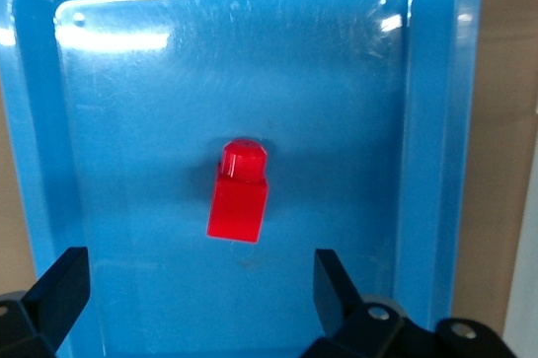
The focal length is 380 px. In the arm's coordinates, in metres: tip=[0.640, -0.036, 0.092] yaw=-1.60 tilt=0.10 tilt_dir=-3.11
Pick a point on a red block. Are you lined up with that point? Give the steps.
Red block: at (238, 206)
Spot straight below the gripper: (208, 193)
Gap right in the image ≈ 0.019 m
Gap up in the image ≈ 0.003 m
Image right, in the arm's axes = (cos(yaw), sin(yaw)) = (cos(-1.60), sin(-1.60)) = (-0.029, -1.000)
Image up, in the arm's axes = (-sin(yaw), cos(yaw)) = (1.000, -0.029)
Move = gap right * image right + gap up * image up = 0.019 * (-0.029, -1.000) + 0.003 * (1.000, -0.029) = (0.002, -0.019) m
Goal = tip + move = (0.640, -0.036) + (0.002, -0.019) = (0.642, -0.055) m
Distance to move = sqrt(0.002^2 + (-0.019)^2) = 0.019 m
Lined up (within 0.02 m)? 0.019 < 0.02, so yes
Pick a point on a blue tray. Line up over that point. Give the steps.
Blue tray: at (319, 44)
Spot straight below the gripper: (208, 193)
Gap right in the image ≈ 0.071 m
Gap up in the image ≈ 0.096 m
Image right, in the arm's axes = (cos(yaw), sin(yaw)) = (cos(-1.60), sin(-1.60)) = (-0.029, -1.000)
Image up, in the arm's axes = (-sin(yaw), cos(yaw)) = (1.000, -0.029)
Move = gap right * image right + gap up * image up = 0.071 * (-0.029, -1.000) + 0.096 * (1.000, -0.029) = (0.094, -0.074) m
Goal = tip + move = (0.640, -0.036) + (0.094, -0.074) = (0.734, -0.110) m
Distance to move = sqrt(0.094^2 + (-0.074)^2) = 0.120 m
Lined up already (within 0.02 m)? 0.120 >= 0.02, so no
